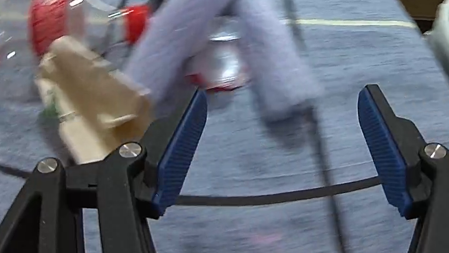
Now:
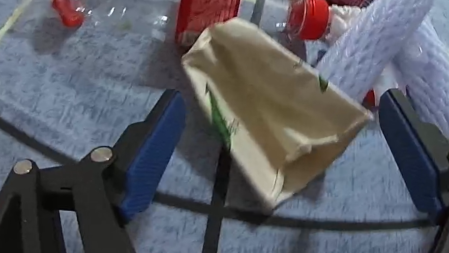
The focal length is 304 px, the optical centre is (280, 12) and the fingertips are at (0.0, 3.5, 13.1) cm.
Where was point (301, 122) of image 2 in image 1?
[110, 106]
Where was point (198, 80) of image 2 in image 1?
[43, 87]
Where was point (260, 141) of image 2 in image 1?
[94, 126]
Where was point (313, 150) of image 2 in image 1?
[120, 128]
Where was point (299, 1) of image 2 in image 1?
[124, 14]
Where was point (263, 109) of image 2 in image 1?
[91, 101]
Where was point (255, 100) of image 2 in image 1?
[86, 95]
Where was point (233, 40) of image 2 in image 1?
[58, 53]
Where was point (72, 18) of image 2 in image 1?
out of view
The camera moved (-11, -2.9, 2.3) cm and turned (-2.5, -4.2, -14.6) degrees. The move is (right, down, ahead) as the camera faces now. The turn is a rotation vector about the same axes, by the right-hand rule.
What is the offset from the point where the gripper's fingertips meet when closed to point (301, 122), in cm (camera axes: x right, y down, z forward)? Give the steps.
Match in image 1: (110, 106)
Lens distortion: too large to triangulate
Estimated depth ≈ 13.6 cm
Right of the camera ≈ 1.0 cm
Down from the camera ≈ 5.2 cm
Offset = (right, down, depth) - fingertips = (1.0, 5.2, 13.6) - (0.0, 3.5, 13.1) = (1.0, 1.7, 0.5) cm
If I closed now, would that point be between the fingertips? maybe
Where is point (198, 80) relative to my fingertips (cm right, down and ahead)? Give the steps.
Match in image 1: (43, 87)
Lens distortion: too large to triangulate
Estimated depth ≈ 13.8 cm
Right of the camera ≈ -3.9 cm
Down from the camera ≈ 3.2 cm
Offset = (right, down, depth) - fingertips = (-3.9, 3.2, 13.8) - (0.0, 3.5, 13.1) = (-3.9, -0.3, 0.7) cm
If I closed now, would that point be between the fingertips? maybe
